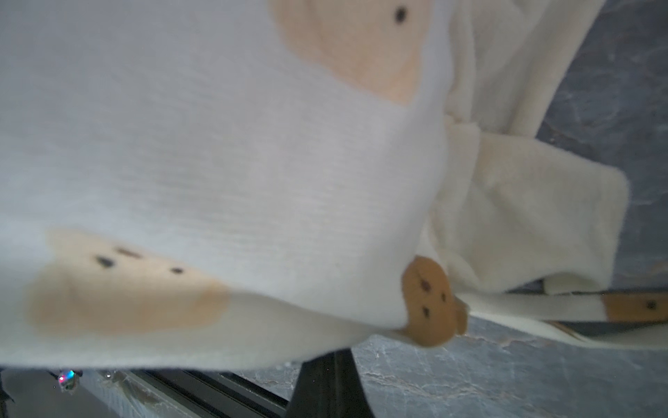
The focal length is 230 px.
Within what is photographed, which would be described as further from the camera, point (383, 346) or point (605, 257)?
point (383, 346)

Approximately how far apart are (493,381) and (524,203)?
3.93 inches

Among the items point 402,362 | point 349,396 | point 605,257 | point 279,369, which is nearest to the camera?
point 349,396

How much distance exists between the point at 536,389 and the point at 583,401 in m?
0.019

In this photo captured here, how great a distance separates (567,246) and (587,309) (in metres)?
0.031

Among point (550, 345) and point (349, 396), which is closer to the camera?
point (349, 396)

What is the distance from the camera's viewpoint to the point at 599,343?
0.111 meters

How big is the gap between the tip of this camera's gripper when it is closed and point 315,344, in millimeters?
35

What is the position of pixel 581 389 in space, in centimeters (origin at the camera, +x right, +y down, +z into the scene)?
(13.1, 8.7, 12.1)

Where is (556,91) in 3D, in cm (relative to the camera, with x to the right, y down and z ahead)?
(10.5, -5.0, 10.8)

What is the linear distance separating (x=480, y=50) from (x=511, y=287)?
108 mm

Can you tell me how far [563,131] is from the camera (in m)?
0.109

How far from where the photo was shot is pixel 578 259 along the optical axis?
106mm

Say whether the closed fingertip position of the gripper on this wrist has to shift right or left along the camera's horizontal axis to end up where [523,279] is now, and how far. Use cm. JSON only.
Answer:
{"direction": "right", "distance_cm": 9.5}

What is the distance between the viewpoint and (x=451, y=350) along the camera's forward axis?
0.473 ft

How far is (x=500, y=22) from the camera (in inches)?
4.07

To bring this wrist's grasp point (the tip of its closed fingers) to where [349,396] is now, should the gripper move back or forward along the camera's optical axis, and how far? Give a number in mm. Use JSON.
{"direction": "back", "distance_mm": 34}

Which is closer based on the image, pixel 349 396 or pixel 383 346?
pixel 349 396

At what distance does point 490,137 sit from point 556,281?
7.3cm

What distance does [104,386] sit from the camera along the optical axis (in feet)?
1.030

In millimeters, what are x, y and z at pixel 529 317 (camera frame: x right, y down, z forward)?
(101, 51, 117)

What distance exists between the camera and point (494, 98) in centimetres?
11.3

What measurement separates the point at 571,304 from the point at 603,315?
12mm

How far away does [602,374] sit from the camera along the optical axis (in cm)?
11.7

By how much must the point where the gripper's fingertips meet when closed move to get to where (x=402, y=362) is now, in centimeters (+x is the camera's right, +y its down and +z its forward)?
(5.0, 4.5, 6.1)

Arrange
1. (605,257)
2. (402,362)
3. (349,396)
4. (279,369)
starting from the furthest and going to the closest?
(279,369) → (402,362) → (605,257) → (349,396)

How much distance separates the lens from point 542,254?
0.110 m
